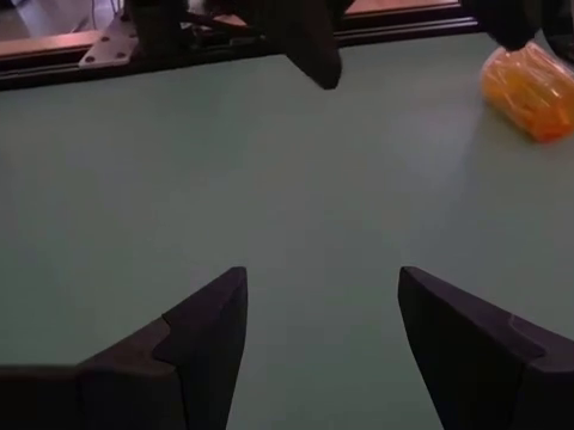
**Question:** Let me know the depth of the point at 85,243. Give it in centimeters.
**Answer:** about 23.2 cm

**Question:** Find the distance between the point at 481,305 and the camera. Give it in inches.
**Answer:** about 3.1 in

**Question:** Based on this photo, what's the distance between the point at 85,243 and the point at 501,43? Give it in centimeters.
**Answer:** about 23.1 cm

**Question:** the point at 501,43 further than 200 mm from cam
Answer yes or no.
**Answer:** no

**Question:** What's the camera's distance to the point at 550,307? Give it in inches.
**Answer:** about 6.9 in

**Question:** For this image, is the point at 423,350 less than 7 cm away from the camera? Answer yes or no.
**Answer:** no

